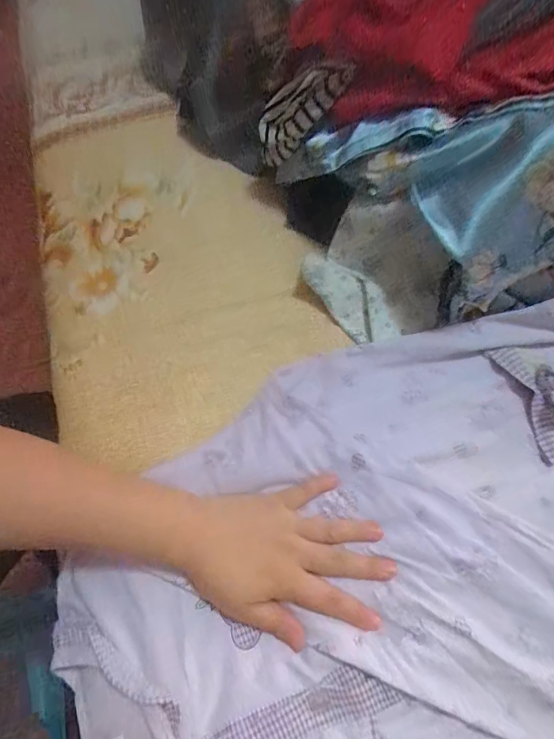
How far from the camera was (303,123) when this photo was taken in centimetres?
42.0

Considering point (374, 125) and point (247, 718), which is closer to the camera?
point (247, 718)

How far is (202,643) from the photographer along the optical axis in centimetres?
32.3

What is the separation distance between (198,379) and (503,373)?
282mm

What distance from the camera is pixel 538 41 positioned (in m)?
0.329

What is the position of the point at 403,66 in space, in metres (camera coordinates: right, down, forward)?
(0.106, -0.253, 0.365)

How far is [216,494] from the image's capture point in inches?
14.24

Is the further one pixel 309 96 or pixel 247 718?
pixel 309 96

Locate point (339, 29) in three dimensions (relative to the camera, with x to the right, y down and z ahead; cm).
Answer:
(5.2, -28.4, 36.5)

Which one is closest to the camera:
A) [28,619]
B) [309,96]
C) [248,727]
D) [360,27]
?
[248,727]

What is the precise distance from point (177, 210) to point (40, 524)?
334 millimetres

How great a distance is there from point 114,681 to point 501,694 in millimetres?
273

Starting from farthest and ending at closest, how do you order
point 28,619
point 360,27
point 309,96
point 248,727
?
point 28,619 → point 309,96 → point 360,27 → point 248,727

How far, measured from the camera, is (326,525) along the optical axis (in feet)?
1.153

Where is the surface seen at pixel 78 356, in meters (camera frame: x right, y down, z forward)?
(-0.191, -0.013, 0.420)

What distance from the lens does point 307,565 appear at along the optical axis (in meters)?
0.337

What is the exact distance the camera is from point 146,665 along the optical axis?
315 mm

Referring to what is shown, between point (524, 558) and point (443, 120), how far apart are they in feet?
1.183

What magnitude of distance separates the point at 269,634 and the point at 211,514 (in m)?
0.099

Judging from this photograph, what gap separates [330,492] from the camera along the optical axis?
1.199 feet

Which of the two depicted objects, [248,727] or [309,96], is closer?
[248,727]

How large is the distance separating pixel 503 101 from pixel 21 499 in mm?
469

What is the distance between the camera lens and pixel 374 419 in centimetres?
38.2
